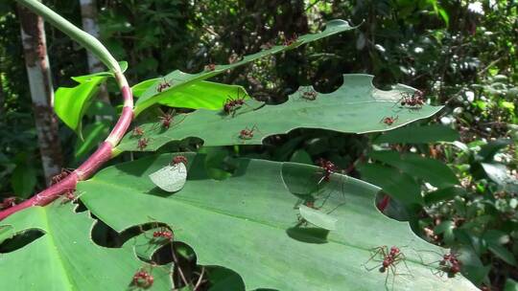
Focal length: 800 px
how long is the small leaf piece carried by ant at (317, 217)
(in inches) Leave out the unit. 0.7
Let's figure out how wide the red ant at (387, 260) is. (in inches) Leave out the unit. 0.6
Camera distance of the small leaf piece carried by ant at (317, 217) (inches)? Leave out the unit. 13.2
